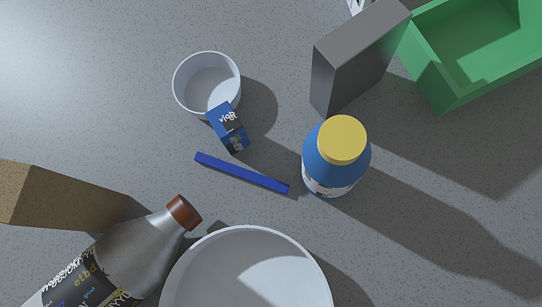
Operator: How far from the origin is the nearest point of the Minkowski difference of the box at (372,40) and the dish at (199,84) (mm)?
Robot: 64 millimetres
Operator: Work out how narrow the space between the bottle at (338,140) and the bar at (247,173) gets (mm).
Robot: 13 millimetres
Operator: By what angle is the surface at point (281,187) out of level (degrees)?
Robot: 1°
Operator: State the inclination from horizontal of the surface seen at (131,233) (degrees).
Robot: 33°
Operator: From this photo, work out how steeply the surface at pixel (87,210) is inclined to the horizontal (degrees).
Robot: 90°
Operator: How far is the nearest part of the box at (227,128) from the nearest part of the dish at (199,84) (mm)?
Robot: 7 millimetres
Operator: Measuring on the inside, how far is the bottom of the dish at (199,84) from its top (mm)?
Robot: 23 millimetres
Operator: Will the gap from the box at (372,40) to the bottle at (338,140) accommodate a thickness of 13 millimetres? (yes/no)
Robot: yes
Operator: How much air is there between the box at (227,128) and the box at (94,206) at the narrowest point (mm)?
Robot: 100 millimetres
